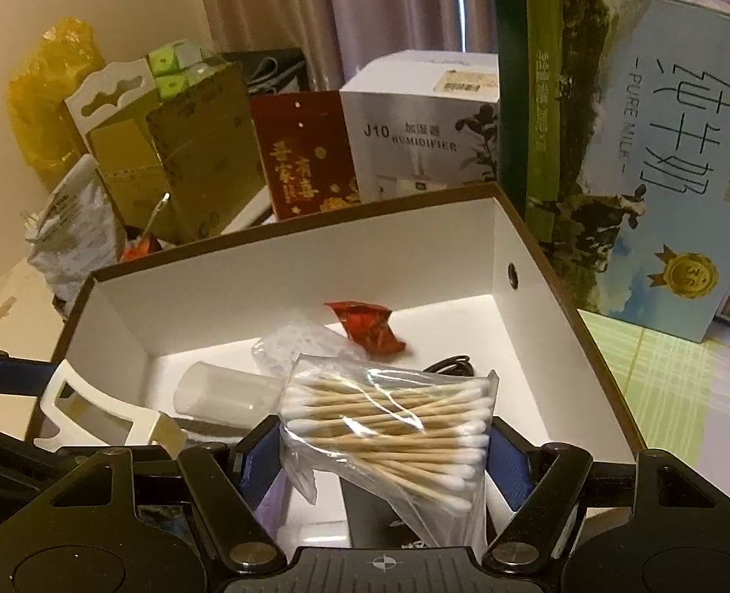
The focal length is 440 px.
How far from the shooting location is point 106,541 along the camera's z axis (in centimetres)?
5.2

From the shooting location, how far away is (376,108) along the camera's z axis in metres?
0.336

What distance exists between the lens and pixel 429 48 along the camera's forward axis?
3.802 feet

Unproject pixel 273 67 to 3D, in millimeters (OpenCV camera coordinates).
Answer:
(-279, -695, 1208)

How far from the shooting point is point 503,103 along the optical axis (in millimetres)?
276

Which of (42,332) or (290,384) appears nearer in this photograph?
(290,384)

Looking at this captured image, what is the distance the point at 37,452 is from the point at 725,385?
0.443 m

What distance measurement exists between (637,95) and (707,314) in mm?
194

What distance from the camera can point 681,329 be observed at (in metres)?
0.315

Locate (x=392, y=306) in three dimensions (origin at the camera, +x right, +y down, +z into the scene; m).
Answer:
(0.024, 0.009, 0.392)

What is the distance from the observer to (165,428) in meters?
0.170

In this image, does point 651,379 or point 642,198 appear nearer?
point 642,198

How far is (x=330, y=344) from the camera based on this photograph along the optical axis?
0.353 m

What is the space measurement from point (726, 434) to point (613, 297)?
0.153 m

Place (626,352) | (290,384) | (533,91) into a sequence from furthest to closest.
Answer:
(626,352) → (533,91) → (290,384)

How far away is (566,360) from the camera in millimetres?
242

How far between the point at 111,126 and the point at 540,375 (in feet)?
3.457

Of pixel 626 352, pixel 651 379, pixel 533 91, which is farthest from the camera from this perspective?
pixel 626 352

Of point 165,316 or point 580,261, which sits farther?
point 165,316

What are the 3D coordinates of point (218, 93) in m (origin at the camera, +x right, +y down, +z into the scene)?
(-0.390, -0.539, 1.052)

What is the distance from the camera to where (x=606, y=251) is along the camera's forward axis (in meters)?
0.312

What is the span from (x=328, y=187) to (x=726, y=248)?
1.197 feet

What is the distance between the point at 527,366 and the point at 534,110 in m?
0.187
